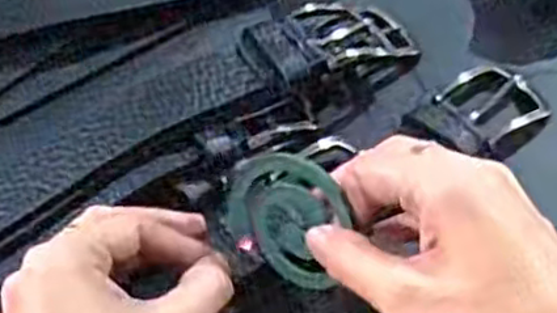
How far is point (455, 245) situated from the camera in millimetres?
290

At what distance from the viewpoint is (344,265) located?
12.54 inches

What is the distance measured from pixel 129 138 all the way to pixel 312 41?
0.347 feet

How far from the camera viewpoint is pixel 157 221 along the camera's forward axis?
1.181 ft

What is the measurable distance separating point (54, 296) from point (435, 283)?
135 millimetres

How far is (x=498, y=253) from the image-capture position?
285 mm

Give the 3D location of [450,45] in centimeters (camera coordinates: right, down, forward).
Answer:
(9.8, -6.3, 49.8)

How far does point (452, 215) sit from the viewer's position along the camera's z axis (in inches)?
11.59

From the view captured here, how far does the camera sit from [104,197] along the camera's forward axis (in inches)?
15.67

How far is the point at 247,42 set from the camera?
0.45 metres

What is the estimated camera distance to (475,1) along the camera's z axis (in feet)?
1.70

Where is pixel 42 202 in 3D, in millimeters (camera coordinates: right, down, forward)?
(-107, 21, 394)

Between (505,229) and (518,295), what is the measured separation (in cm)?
2.3

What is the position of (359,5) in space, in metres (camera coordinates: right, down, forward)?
(0.049, -0.089, 0.522)

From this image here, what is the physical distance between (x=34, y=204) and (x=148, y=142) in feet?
0.20

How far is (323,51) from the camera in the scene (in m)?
0.44
